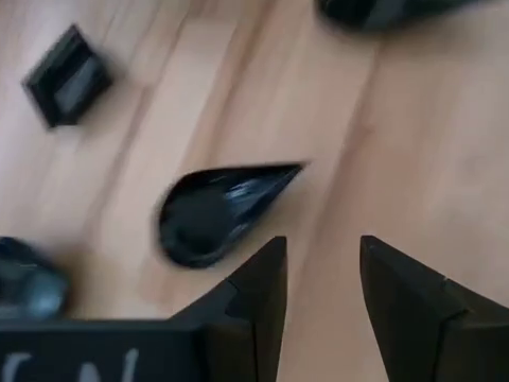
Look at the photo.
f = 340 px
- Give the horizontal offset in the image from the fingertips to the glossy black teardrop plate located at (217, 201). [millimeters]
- 50 millimeters left.
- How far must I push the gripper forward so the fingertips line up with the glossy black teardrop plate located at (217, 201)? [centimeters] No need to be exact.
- Estimated 7 centimeters.
